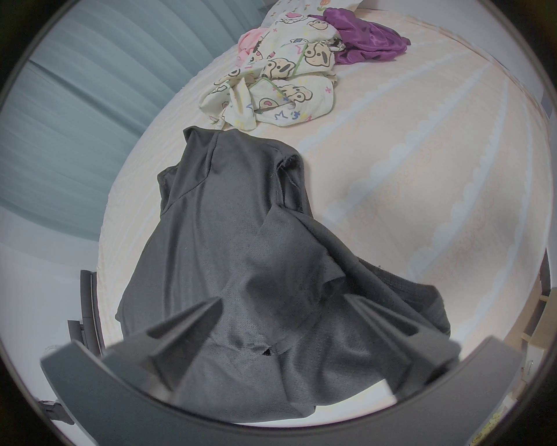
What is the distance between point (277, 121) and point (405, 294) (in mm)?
220

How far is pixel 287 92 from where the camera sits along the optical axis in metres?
0.14

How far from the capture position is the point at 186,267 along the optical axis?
0.17 m

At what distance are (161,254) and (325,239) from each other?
236 millimetres

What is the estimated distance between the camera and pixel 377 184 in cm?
11.5

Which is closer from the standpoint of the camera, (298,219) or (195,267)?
(298,219)

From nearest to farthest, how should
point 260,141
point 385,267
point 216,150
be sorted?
point 385,267, point 260,141, point 216,150

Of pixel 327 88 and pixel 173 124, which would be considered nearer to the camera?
pixel 327 88

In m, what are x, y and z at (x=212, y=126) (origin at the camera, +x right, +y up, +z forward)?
(-0.129, 0.188, 0.247)

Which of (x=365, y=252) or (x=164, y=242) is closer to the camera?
(x=365, y=252)

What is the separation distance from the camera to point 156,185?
0.29 metres

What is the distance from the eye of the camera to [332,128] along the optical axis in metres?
0.14

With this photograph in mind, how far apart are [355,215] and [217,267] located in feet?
0.48

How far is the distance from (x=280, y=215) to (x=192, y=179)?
0.16m

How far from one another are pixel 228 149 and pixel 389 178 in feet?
0.59

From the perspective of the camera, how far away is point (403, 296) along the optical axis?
8.3 centimetres

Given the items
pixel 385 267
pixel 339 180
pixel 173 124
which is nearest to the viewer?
pixel 385 267

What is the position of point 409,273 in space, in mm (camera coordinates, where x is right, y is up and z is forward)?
(100, -38, 88)

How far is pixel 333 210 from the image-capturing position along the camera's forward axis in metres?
0.12

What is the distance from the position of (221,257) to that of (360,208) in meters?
0.14

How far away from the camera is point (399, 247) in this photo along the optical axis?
0.317 ft

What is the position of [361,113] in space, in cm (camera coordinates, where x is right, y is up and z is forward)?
(9.5, 12.5, 13.6)

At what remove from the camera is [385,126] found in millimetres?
121
